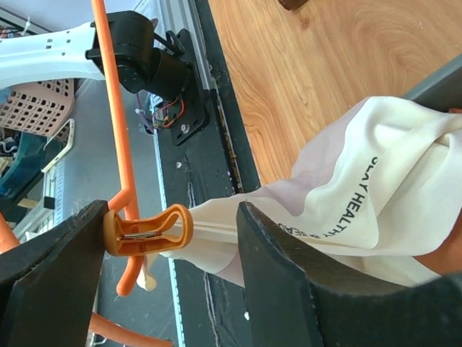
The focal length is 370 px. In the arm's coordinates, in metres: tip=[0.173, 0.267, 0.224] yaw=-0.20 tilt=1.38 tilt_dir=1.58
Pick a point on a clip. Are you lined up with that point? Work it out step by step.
Clip: pixel (149, 230)
Where the gripper would land, going straight down: (388, 264)
Error right in the picture: about -0.001 m
Error up in the picture: about -0.010 m, ignoring height (the point only appears above the landing spot because of the viewpoint)
Picture right, in the arm's axes = (cos(yaw), sin(yaw)) = (cos(-0.20), sin(-0.20)) = (0.980, -0.199)
Picture up, in the arm's axes = (-sin(yaw), cos(yaw)) = (0.199, 0.980)
Move = error right * picture right + error up * picture up = -0.001 * (0.980, -0.199) + (-0.010) * (0.199, 0.980) = (-0.003, -0.010) m
New position = tip + move = (0.173, 0.267) + (-0.003, -0.010) = (0.170, 0.257) m
Length of the move = sqrt((-0.003)^2 + (-0.010)^2) = 0.010 m
Lined up (within 0.02 m)? 0.010 < 0.02, so yes
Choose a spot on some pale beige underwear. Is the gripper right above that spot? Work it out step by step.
Pale beige underwear: pixel (391, 172)
Where the gripper would land, going straight down: (388, 264)
Error right in the picture: about 0.041 m
Error up in the picture: about 0.043 m
Picture right, in the arm's axes = (cos(yaw), sin(yaw)) = (cos(-0.20), sin(-0.20)) = (0.980, -0.199)
Picture up, in the arm's axes = (-sin(yaw), cos(yaw)) = (0.199, 0.980)
Move = error right * picture right + error up * picture up = 0.041 * (0.980, -0.199) + 0.043 * (0.199, 0.980) = (0.049, 0.034) m
New position = tip + move = (0.173, 0.267) + (0.049, 0.034) = (0.222, 0.301) m
Length of the move = sqrt(0.049^2 + 0.034^2) = 0.060 m
Lined up (within 0.02 m)? 0.060 >= 0.02, so no
